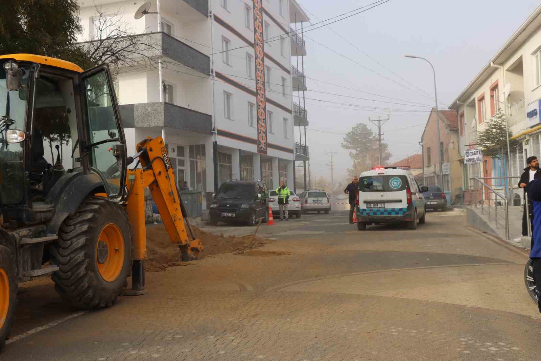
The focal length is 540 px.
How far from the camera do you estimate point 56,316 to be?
6344 mm

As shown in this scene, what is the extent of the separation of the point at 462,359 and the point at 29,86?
495 centimetres

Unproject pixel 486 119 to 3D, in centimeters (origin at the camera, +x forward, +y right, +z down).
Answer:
(3325, 1317, -373)

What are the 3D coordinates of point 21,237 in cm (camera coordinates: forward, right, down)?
(537, -245, 57)

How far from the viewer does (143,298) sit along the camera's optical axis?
7.33m

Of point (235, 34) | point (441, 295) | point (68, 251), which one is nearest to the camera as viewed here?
point (68, 251)

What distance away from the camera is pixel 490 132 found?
27.1m

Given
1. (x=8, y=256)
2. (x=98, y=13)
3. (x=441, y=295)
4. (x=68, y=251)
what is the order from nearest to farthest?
(x=8, y=256) < (x=68, y=251) < (x=441, y=295) < (x=98, y=13)

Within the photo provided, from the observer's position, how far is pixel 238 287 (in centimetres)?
814

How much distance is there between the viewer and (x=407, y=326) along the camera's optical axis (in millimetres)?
5551

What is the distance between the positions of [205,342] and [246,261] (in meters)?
6.00

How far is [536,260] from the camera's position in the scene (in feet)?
17.9

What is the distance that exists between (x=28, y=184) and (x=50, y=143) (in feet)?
2.87

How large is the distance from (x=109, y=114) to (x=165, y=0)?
67.4 feet

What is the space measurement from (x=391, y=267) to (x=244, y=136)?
25.0 meters

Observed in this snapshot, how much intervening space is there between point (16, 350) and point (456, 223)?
1839cm

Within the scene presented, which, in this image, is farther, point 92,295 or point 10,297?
point 92,295

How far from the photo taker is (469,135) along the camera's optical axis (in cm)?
3916

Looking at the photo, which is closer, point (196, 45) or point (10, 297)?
point (10, 297)

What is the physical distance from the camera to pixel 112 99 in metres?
7.17

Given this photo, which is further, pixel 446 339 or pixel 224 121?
pixel 224 121

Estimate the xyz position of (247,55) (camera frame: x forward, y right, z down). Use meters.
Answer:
(35.69, -1.52, -8.21)

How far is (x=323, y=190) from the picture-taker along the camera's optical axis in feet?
122
